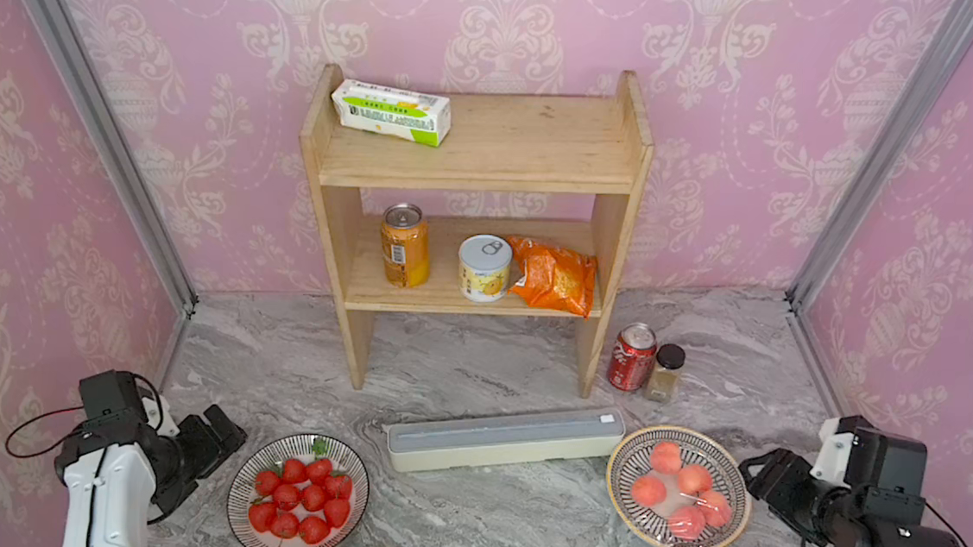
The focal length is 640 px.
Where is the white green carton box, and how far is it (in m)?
(422, 117), 0.773 m
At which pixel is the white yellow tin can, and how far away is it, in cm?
(484, 260), 90.2 cm
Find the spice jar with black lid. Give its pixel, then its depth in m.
(663, 387), 1.044 m
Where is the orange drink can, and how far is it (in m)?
(404, 235), 0.862 m
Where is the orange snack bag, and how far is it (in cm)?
(552, 277), 89.1 cm
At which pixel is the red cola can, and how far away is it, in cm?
(631, 361), 102.1 cm
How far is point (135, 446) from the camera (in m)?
0.596
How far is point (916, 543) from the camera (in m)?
0.552
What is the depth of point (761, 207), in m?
1.115
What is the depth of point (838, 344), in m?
1.162
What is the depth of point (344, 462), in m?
0.976
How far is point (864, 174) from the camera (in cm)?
103.3
